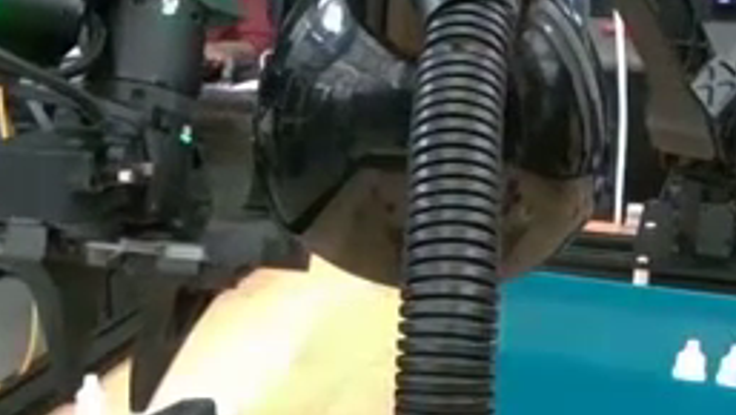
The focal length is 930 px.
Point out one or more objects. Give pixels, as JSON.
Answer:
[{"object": "black desk lamp", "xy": [442, 187]}]

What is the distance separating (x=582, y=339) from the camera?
0.552 meters

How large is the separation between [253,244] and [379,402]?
0.520 ft

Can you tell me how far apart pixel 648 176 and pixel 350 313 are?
1.428ft

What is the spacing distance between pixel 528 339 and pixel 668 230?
25.2 centimetres

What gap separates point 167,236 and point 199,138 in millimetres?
50

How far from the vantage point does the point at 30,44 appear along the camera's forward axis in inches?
16.43

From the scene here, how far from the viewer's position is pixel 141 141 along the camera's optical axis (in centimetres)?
40.9

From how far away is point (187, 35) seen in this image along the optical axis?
0.444 meters

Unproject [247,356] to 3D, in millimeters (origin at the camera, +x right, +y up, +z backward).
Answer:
(-76, -96, -595)

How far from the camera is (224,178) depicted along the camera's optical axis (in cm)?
45.6

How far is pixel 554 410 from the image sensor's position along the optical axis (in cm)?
44.7

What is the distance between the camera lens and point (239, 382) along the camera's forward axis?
562 mm

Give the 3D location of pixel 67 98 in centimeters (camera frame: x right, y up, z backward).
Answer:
(-12.3, 4.4, -39.6)

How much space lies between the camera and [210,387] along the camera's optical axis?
55.3cm
